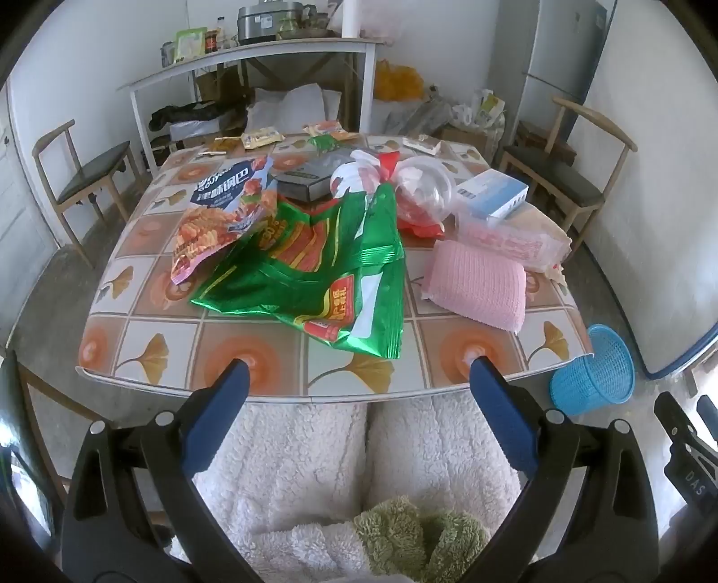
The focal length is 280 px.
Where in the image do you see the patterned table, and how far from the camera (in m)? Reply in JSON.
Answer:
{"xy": [224, 350], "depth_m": 0.211}

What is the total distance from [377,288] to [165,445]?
0.148m

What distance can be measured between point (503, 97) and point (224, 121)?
1758mm

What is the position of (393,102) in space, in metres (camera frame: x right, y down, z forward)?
(0.207, -1.157, 1.458)

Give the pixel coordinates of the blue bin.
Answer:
[594,372]

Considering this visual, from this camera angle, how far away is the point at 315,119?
1320mm

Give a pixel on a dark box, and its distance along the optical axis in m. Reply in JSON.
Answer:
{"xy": [310, 179], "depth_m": 0.340}

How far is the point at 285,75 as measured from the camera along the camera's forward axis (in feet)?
4.869

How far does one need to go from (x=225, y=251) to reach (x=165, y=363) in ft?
0.459

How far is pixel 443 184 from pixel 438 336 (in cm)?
17.3

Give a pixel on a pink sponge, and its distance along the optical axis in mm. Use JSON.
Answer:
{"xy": [480, 282], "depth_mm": 246}

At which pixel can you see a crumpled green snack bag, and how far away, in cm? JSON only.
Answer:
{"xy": [323, 268], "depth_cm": 26.1}

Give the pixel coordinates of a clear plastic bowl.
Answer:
[424,189]

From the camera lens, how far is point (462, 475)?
0.193 meters

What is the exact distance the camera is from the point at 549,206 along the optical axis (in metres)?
1.313

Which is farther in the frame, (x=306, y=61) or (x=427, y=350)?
(x=306, y=61)

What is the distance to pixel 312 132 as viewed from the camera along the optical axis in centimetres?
52.4

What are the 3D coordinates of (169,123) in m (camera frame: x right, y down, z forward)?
(-0.948, -0.800, 0.945)

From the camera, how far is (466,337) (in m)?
0.237

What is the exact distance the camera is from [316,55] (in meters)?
1.324

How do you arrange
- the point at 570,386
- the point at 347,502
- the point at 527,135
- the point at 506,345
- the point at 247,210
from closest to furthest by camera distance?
the point at 347,502
the point at 506,345
the point at 247,210
the point at 570,386
the point at 527,135

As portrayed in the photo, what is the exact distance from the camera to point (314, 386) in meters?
0.200

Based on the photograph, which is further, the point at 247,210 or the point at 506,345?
the point at 247,210
